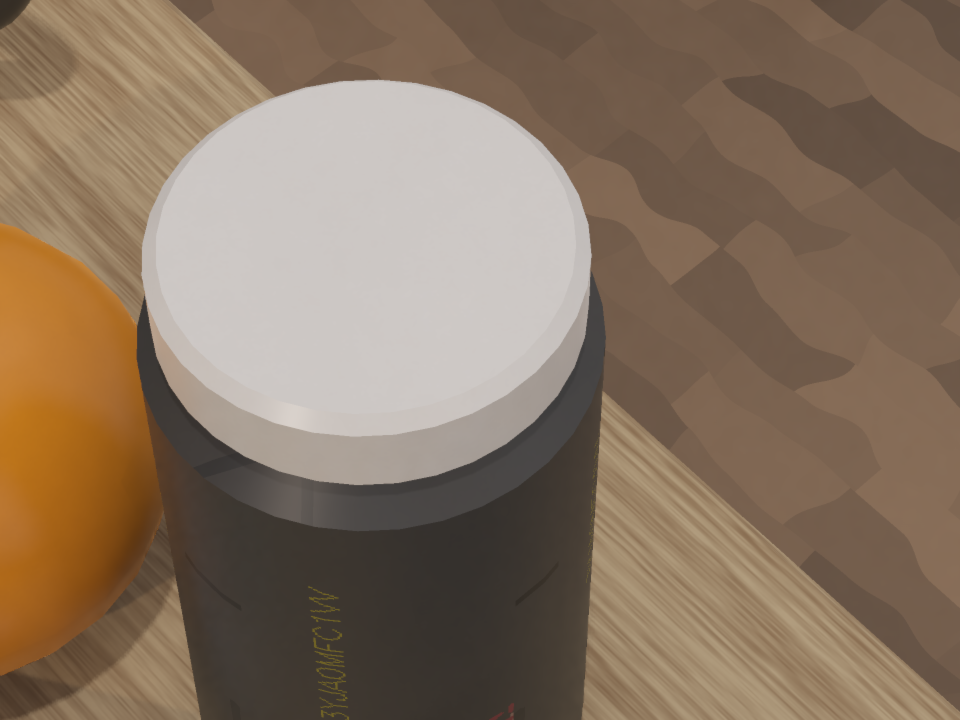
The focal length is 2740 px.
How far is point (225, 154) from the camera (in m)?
0.360
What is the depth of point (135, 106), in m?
0.534
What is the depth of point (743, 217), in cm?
169.2
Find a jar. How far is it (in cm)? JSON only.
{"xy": [376, 409], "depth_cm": 33.7}
